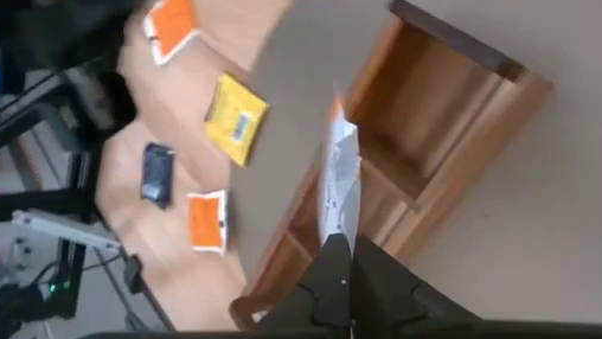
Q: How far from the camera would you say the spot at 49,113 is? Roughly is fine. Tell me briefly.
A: Close to 0.21 m.
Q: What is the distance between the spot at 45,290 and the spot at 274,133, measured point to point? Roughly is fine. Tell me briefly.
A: Just about 0.63 m.
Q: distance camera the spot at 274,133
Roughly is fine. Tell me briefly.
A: Close to 0.34 m.
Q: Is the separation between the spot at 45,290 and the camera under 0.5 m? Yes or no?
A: no
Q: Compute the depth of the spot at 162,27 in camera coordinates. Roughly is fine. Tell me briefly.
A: The spot at 162,27 sits about 0.45 m away.
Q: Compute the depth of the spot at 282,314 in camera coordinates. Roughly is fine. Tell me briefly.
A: It's about 0.06 m away.
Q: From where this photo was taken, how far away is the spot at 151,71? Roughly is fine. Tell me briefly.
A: Around 0.48 m.
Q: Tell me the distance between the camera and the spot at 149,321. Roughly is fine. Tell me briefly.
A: I'd say 0.52 m.
